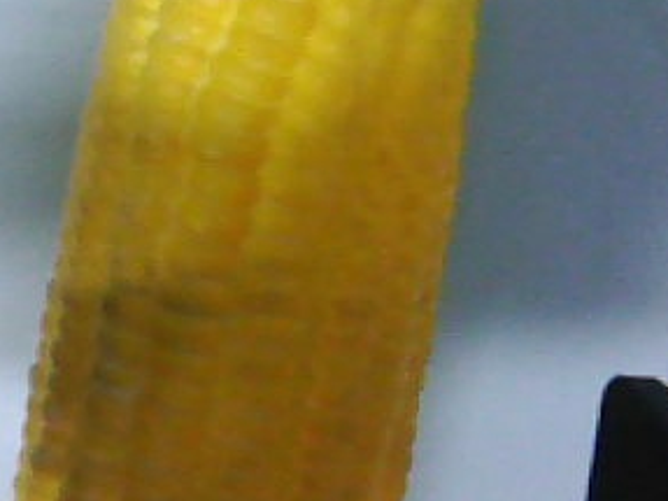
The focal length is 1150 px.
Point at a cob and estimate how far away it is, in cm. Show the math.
Pixel: (229, 376)
Endpoints: (73, 180), (444, 248)
Size in the image = √((444 - 73)² + (248 - 180)²) = 377 px
Actual size ≈ 4.3 cm
Depth = focal length × actual size / size in the image = 1150 × 4.3 / 377 = 13.1 cm
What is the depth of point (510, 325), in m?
0.181
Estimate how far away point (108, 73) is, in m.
0.125
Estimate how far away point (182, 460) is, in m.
0.123
